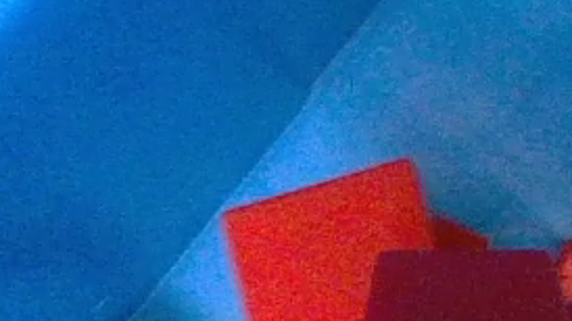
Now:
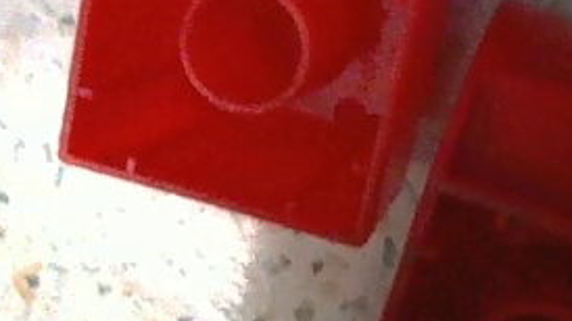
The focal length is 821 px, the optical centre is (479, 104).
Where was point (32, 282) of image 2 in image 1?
out of view
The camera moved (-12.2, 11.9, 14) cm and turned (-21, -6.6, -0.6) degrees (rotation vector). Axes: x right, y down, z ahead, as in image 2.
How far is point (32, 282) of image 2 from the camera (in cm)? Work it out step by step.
Match in image 1: out of view, so can't triangulate
Depth by eye ≈ 10.9 cm
